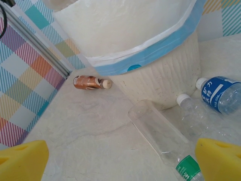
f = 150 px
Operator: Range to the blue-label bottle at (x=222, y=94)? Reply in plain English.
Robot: The blue-label bottle at (x=222, y=94) sits about 0.272 metres away.
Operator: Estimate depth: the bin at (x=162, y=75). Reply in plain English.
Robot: The bin at (x=162, y=75) sits about 0.291 metres away.
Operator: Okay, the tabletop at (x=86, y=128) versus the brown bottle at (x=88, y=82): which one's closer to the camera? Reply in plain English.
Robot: The tabletop, it seems.
